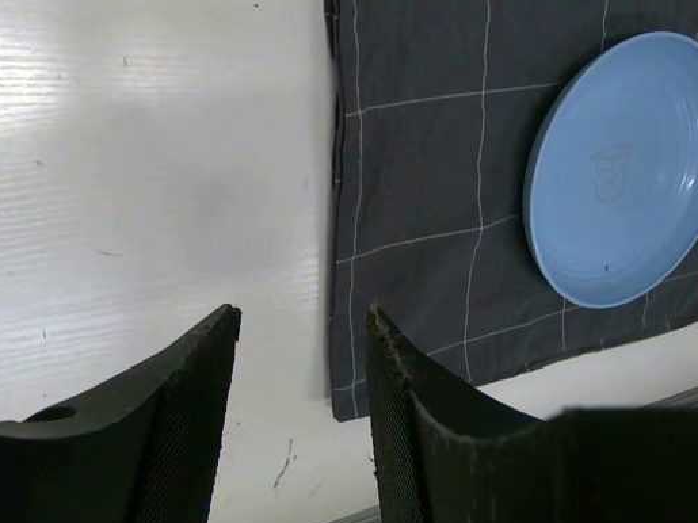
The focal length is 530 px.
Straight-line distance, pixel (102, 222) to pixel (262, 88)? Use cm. Approximately 11.1 centimetres
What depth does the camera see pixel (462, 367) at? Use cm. Approximately 40.4 centimetres
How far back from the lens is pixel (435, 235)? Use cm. Approximately 35.8 centimetres
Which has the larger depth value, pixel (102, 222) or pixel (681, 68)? Pixel (681, 68)
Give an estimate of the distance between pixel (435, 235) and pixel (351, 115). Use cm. Approximately 10.1 centimetres
